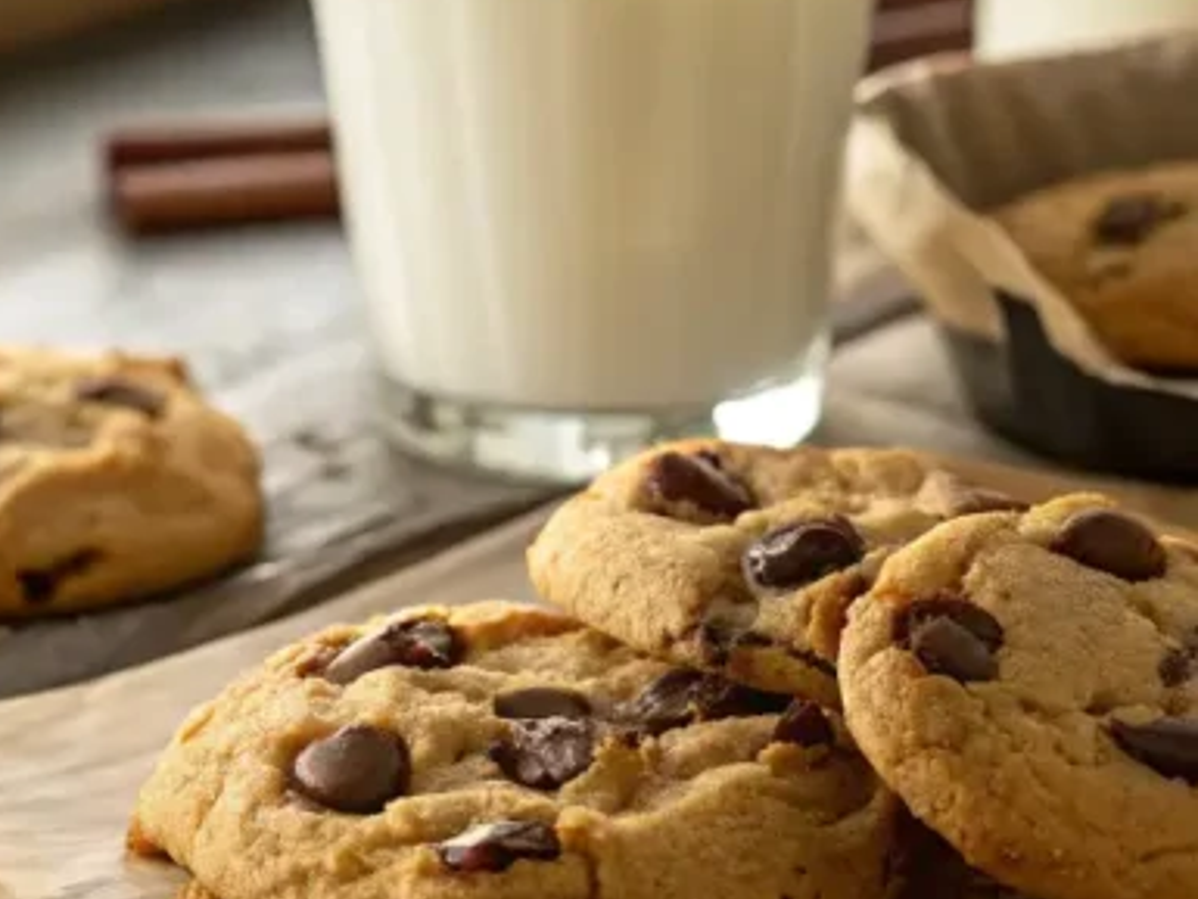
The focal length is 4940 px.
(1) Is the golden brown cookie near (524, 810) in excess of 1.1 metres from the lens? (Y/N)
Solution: N
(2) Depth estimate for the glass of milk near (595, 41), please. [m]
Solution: 0.658
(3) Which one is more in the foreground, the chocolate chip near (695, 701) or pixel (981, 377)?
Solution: chocolate chip near (695, 701)
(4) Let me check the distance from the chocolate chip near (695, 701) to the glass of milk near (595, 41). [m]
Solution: 0.148
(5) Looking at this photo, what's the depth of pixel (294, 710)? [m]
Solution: 0.534
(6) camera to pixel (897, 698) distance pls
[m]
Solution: 0.510
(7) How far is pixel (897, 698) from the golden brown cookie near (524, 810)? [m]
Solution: 0.040
